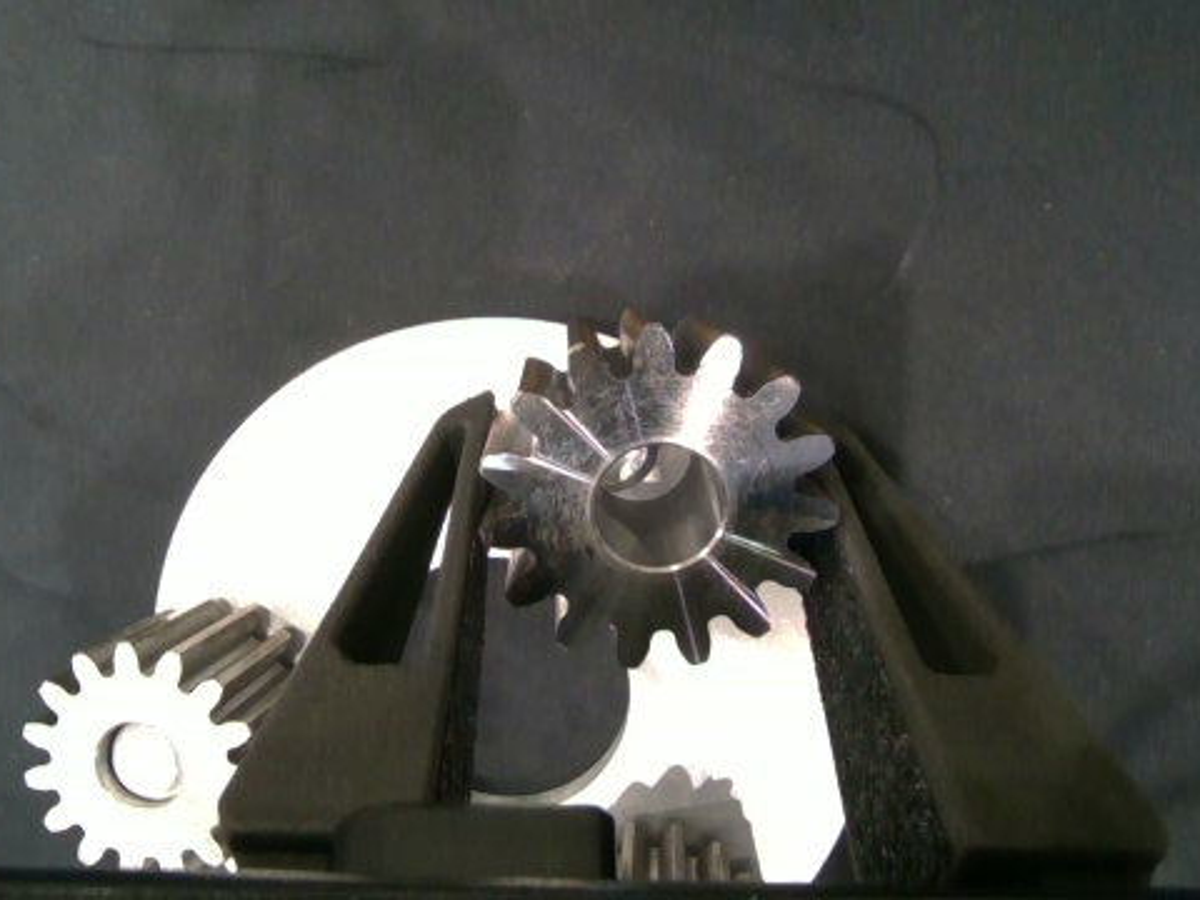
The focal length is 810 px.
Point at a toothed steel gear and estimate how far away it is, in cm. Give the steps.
Position in the image: (163, 696)
Edge pixels: (104, 854), (187, 610)
Size in pixels = √((187 − 104)² + (854 − 610)²) = 258 px
Physical size ≈ 4.2 cm
Distance = focal length × physical size / size in pixels = 810 × 4.2 / 258 = 13.2 cm
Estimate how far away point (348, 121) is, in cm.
15.0
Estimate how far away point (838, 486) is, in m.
0.10
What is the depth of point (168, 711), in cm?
13.1
